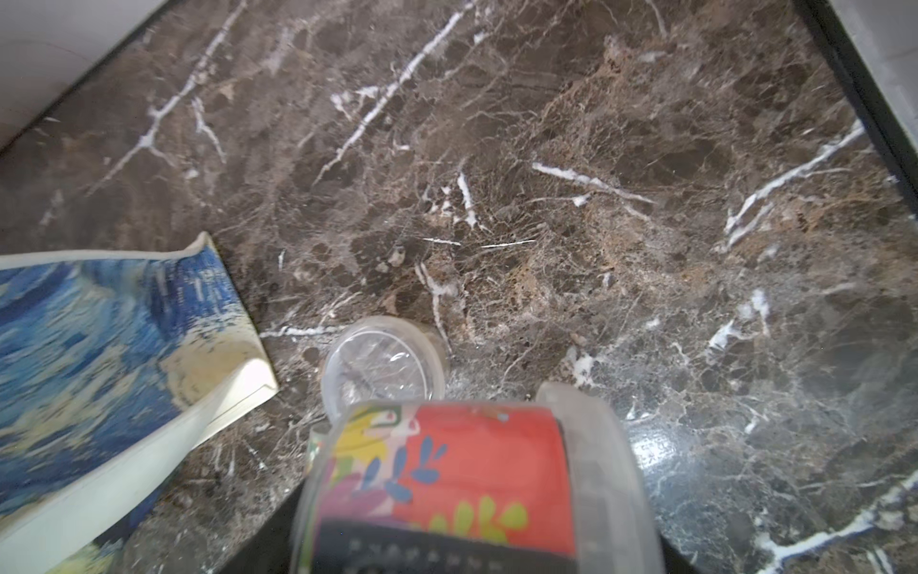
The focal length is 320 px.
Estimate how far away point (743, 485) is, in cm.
20.7
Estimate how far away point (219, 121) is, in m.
0.300
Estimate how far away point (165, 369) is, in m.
0.243
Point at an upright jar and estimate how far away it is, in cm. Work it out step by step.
Position in the image: (382, 368)
Edges: (320, 377), (436, 350)
Apparent size = sqrt((436 - 320)**2 + (377 - 350)**2) = 119 px
Real size ~ 7.7 cm
Distance = focal length * real size / apparent size = 320 * 7.7 / 119 = 20.7 cm
